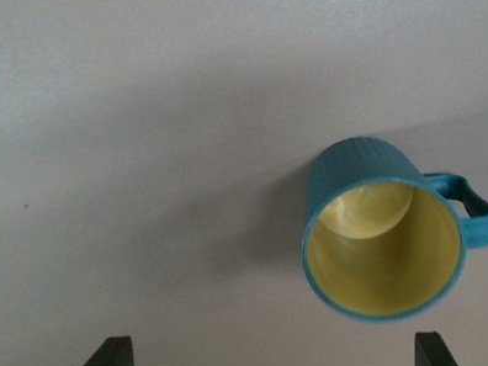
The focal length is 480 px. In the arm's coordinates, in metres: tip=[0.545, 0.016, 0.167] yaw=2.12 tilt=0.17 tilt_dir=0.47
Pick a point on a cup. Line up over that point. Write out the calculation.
Cup: at (386, 239)
Where the gripper would land: (293, 178)
Gap right in the picture ≈ 0.066 m
Gap up in the picture ≈ -0.044 m
Picture right, in the arm's axes = (cos(yaw), sin(yaw)) = (cos(2.12), sin(2.12)) = (-0.522, 0.853)
Picture up, in the arm's axes = (-sin(yaw), cos(yaw)) = (-0.853, -0.522)
Move = gap right × picture right + gap up × picture up = 0.066 × (-0.522, 0.853) + (-0.044) × (-0.853, -0.522) = (0.003, 0.079) m
Target = tip + move = (0.545, 0.016) + (0.003, 0.079) = (0.548, 0.095) m
Distance to move = √(0.003² + 0.079²) = 0.079 m
Lined up before the move (within 0.02 m)? 0.079 ≥ 0.02, so no
